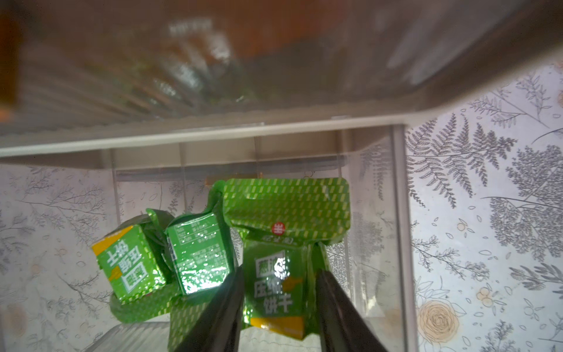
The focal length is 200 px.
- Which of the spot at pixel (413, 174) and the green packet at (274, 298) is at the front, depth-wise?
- The green packet at (274, 298)
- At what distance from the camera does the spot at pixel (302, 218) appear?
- 9.9 cm
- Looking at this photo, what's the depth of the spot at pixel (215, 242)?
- 11.4 cm
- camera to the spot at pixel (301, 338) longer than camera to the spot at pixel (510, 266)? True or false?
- False
